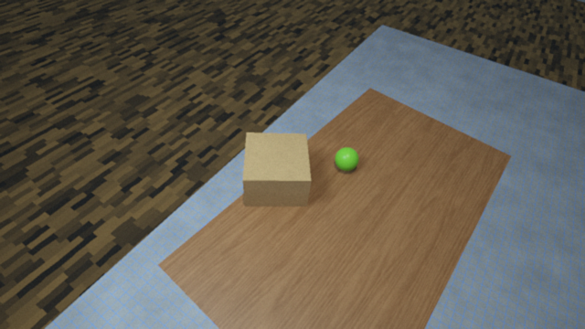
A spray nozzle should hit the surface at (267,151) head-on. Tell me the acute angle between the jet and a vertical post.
0°
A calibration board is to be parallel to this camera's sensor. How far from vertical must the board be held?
48°
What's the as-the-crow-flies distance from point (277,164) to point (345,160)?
13.2 cm
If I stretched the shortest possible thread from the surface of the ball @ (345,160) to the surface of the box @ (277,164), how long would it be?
5.6 cm
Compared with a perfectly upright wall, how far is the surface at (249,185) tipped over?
1°
